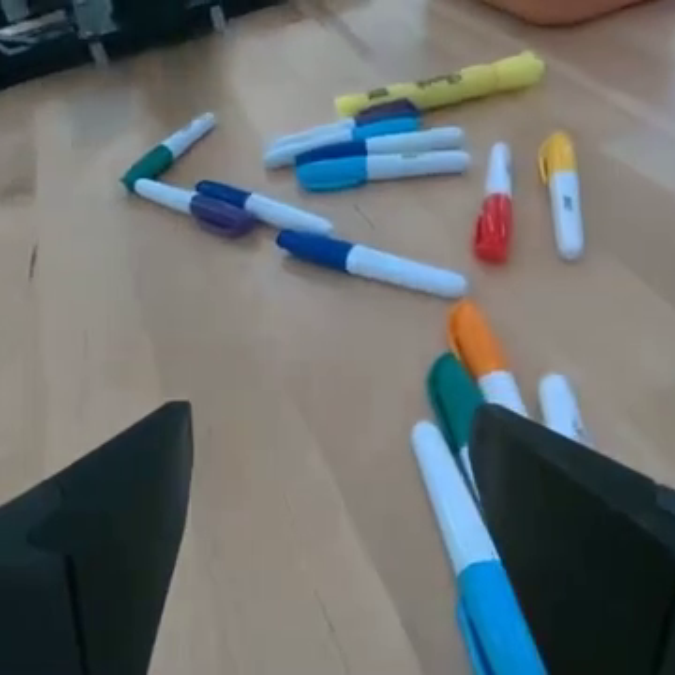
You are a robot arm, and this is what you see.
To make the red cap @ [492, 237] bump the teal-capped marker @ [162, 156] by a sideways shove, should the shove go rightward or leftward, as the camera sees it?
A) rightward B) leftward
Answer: B) leftward
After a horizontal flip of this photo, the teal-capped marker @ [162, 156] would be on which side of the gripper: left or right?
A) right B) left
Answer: A) right
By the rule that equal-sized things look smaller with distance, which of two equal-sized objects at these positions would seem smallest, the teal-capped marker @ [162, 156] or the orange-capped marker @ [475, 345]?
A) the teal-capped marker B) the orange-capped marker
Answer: A) the teal-capped marker
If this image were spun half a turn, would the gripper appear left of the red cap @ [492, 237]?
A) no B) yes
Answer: A) no
